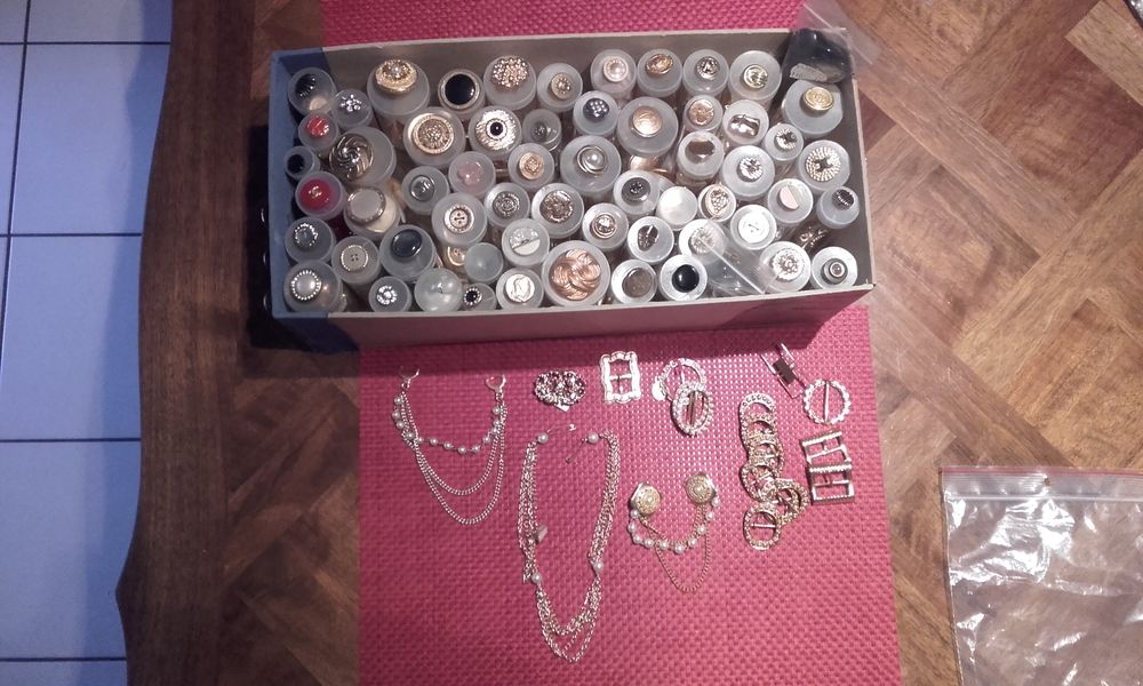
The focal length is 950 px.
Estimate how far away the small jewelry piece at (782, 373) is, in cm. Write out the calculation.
Endpoints: (772, 350), (800, 397)
Actual size ≈ 3.7 cm
Size in the image = √((800 − 772)² + (397 − 350)²) = 55 px
Depth = focal length × actual size / size in the image = 950 × 3.7 / 55 = 63.9 cm
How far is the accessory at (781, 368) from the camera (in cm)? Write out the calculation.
Endpoints: (772, 350), (800, 397)
Actual size ≈ 3.7 cm
Size in the image = √((800 − 772)² + (397 − 350)²) = 55 px
Depth = focal length × actual size / size in the image = 950 × 3.7 / 55 = 63.9 cm
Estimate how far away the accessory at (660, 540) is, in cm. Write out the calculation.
Endpoints: (690, 475), (689, 592)
Actual size ≈ 7.6 cm
Size in the image = √((690 − 689)² + (592 − 475)²) = 117 px
Depth = focal length × actual size / size in the image = 950 × 7.6 / 117 = 61.7 cm
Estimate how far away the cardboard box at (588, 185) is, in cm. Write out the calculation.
Endpoints: (267, 203), (865, 174)
Actual size ≈ 37.6 cm
Size in the image = √((865 − 267)² + (203 − 174)²) = 599 px
Depth = focal length × actual size / size in the image = 950 × 37.6 / 599 = 59.6 cm
